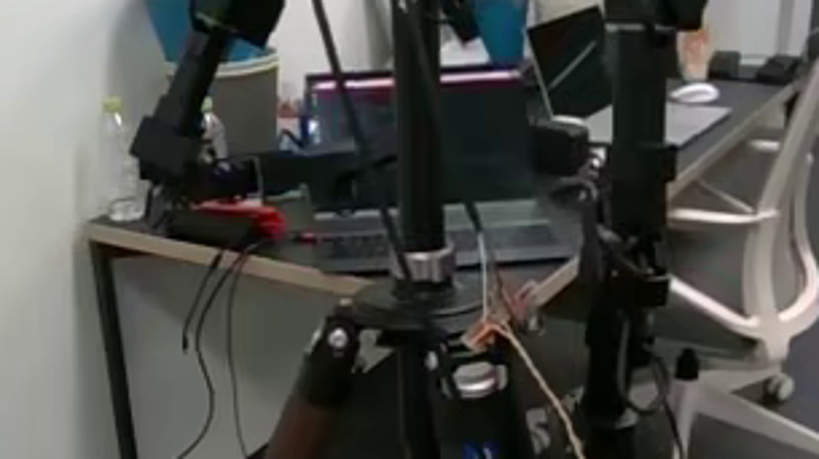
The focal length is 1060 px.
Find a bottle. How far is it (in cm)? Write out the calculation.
Location: (130, 205)
Edge pixels: (122, 106), (122, 221)
Apparent size = 221 - 106 = 115 px
Physical size ≈ 20.1 cm
Distance from the camera = focal length * physical size / apparent size = 1060 * 20.1 / 115 = 185.3 cm
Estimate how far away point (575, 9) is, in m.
2.338
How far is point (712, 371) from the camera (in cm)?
233.9
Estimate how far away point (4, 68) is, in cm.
159.8
